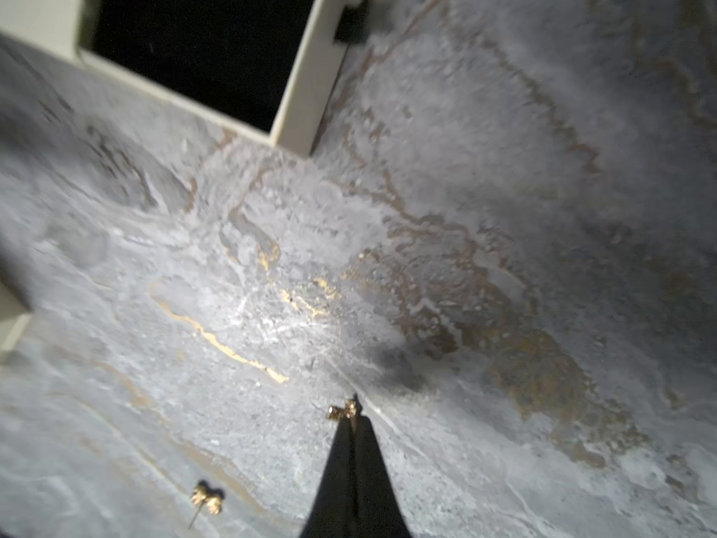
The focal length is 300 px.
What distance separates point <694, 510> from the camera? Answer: 12 cm.
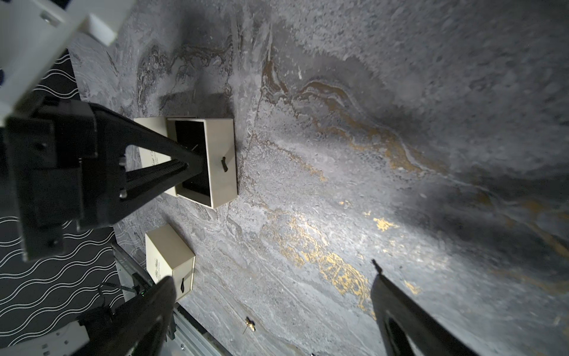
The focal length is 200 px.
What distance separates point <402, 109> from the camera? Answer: 11 cm.
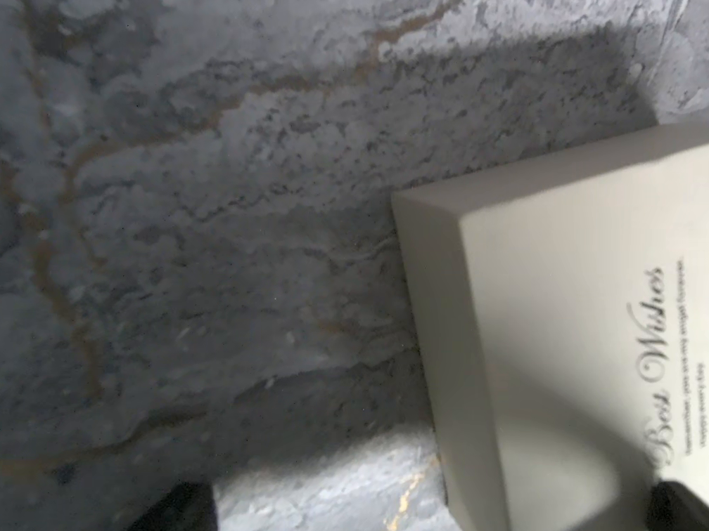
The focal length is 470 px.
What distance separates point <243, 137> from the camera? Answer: 9 cm.
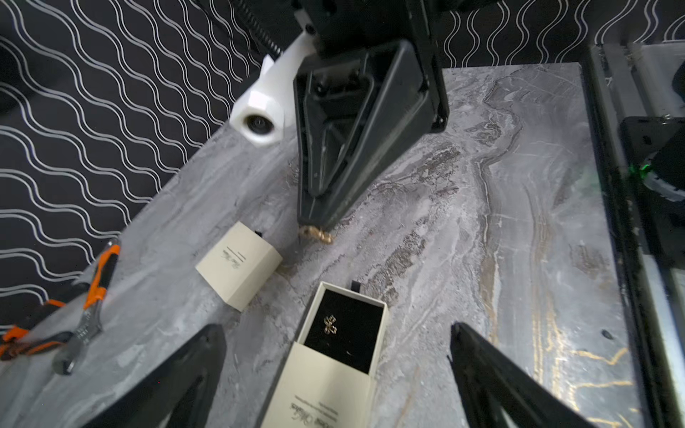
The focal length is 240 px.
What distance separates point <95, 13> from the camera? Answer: 41 cm.
